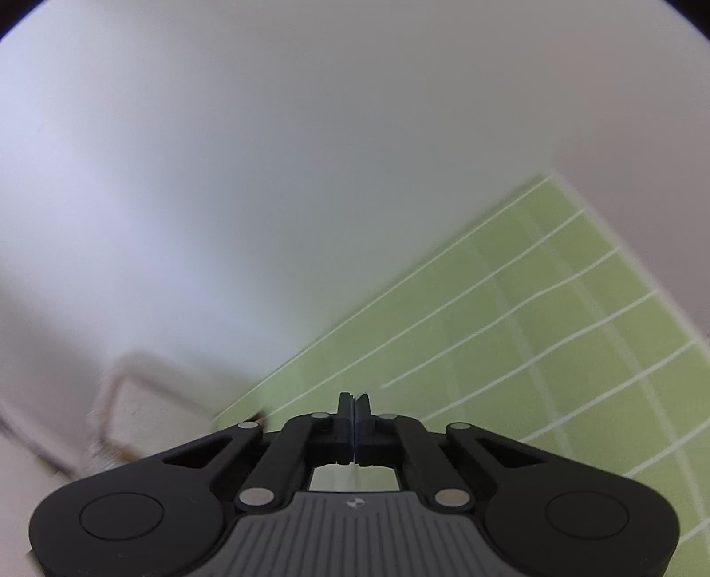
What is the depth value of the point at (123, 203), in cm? 24.4 cm
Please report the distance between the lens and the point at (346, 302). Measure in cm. 33.9 cm
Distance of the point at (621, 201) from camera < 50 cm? yes
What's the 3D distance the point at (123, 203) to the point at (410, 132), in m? 0.264 m
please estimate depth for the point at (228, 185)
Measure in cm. 24.9 cm
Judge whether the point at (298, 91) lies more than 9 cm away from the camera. yes
